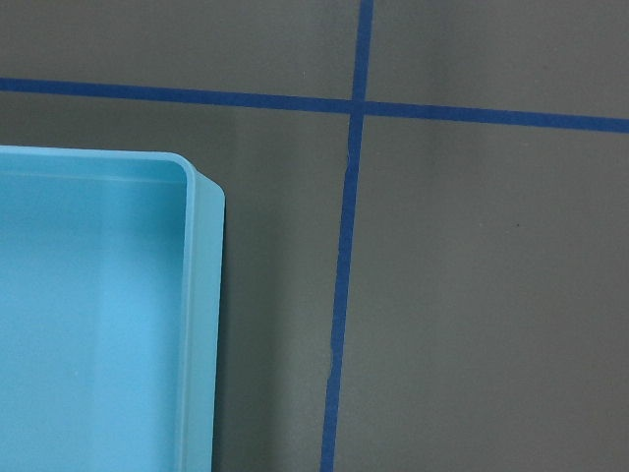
If you measured straight from the surface at (227, 321) to the surface at (544, 448) with a ruler, what would you get (inches)? Format: JSON Answer: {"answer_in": 10.5}
Let me know the depth of the surface at (241, 346). I need it in inches. Format: JSON Answer: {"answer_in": 14.0}
Let me know the depth of the surface at (6, 278). I need it in inches. Format: JSON Answer: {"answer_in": 14.2}
Tell me the distance between the surface at (583, 82) and the surface at (513, 140). I need it in inches. Format: JSON Answer: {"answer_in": 2.6}
what's the real distance the surface at (241, 346) to the surface at (6, 278)
I need it in inches. Format: JSON Answer: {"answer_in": 7.7}
Distance of the surface at (489, 443) from the lens (inches)? Format: JSON Answer: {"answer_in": 13.9}
From where this photo was taken, how far away is the surface at (544, 448) (inches)? Format: JSON Answer: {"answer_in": 13.8}
